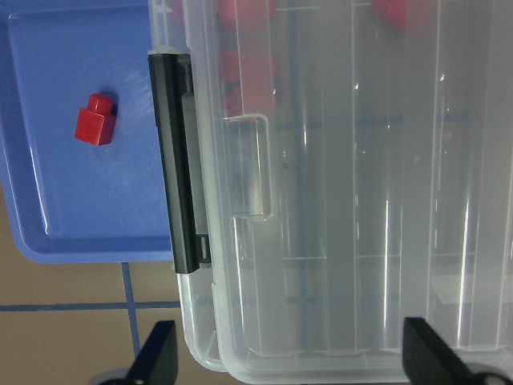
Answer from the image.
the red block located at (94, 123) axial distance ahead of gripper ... 11 inches
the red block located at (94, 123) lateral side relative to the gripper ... left
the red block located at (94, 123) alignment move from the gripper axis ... 8 inches to the left / 4 inches up
